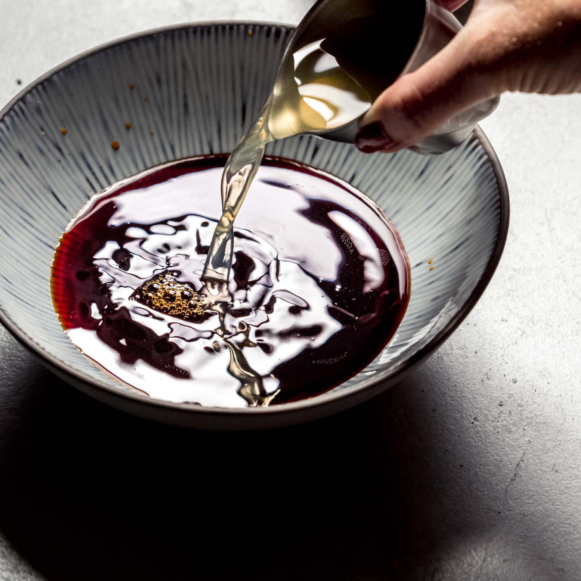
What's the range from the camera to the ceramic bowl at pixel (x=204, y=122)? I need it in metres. about 0.578 m
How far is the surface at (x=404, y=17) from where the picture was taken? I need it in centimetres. about 47.6 cm
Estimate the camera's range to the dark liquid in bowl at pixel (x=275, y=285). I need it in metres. about 0.517 m
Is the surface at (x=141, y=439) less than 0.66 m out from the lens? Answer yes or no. yes
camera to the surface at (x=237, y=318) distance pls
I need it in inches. about 19.9 in
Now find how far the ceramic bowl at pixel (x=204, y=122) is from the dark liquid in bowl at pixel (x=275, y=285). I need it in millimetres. about 88 mm
